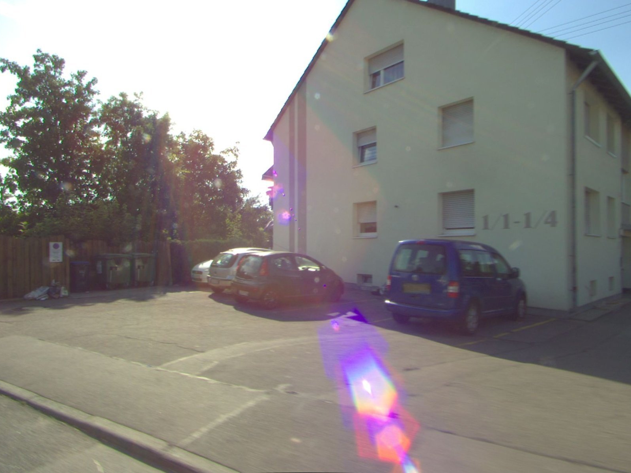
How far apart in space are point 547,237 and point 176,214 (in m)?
20.7

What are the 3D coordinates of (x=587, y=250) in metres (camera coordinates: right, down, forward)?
(7.69, 0.37, 11.22)

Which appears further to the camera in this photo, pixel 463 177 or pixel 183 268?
pixel 183 268

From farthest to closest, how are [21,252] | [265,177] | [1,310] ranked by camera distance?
[265,177]
[21,252]
[1,310]

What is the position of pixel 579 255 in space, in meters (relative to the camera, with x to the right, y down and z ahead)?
(7.12, 0.50, 10.68)

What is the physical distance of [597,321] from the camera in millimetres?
9971

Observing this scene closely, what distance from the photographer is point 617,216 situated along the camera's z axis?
14.0 meters

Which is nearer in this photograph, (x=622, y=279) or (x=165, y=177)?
(x=622, y=279)

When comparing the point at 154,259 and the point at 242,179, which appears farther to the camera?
the point at 242,179

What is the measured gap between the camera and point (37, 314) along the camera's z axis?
27.9ft

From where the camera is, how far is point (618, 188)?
14.1m

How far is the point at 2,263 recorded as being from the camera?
10868mm

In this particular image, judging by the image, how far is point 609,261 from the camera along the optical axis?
1314cm

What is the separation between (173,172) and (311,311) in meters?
16.5

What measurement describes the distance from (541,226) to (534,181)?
1169 millimetres

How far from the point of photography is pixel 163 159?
25183 millimetres

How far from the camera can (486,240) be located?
11.5 m

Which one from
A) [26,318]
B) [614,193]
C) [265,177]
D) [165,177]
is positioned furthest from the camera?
[165,177]

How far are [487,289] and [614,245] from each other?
8.68 m

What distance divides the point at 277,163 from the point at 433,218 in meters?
8.82

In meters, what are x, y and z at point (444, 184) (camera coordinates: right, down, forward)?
(4.07, -1.59, 12.44)

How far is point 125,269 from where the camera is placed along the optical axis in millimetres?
14578

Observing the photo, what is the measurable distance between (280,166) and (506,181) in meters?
10.6
